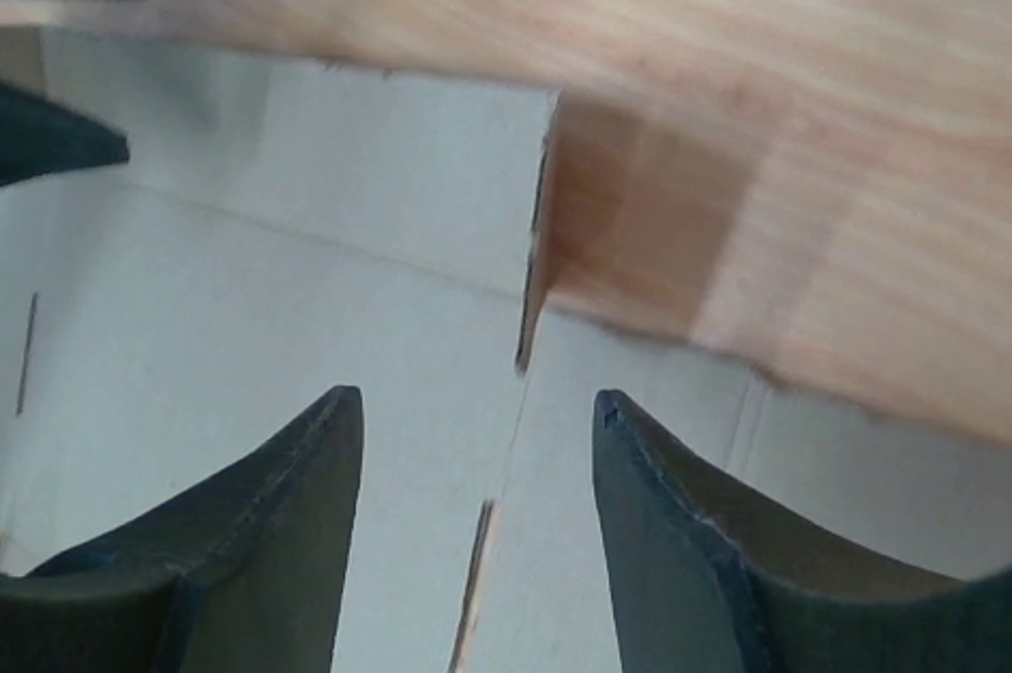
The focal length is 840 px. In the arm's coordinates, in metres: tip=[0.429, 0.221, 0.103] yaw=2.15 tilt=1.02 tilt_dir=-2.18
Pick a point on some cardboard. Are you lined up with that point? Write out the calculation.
Cardboard: at (234, 281)
Going straight down, the gripper lands at: (628, 383)
Gap right in the image ≈ -0.154 m
Gap up in the image ≈ 0.033 m
Image right, in the arm's axes = (cos(yaw), sin(yaw)) = (cos(2.15), sin(2.15)) = (-0.547, 0.837)
Image up, in the arm's axes = (-sin(yaw), cos(yaw)) = (-0.837, -0.547)
Move = gap right × image right + gap up × image up = -0.154 × (-0.547, 0.837) + 0.033 × (-0.837, -0.547) = (0.057, -0.147) m
Goal = tip + move = (0.429, 0.221) + (0.057, -0.147) = (0.486, 0.074) m
Distance to move = √(0.057² + (-0.147)²) = 0.158 m
Lined up (within 0.02 m)? 0.158 ≥ 0.02, so no
